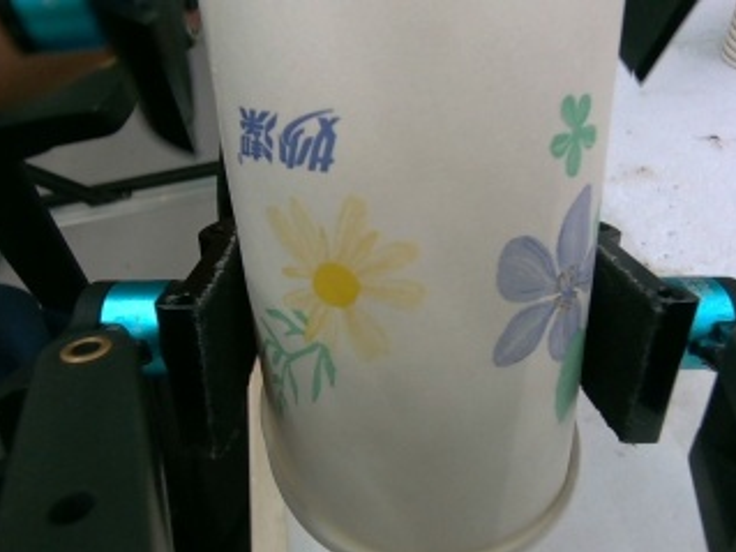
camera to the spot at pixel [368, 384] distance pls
76 millimeters.
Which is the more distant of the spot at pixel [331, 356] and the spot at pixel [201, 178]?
The spot at pixel [201, 178].
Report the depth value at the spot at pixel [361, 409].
78 millimeters.
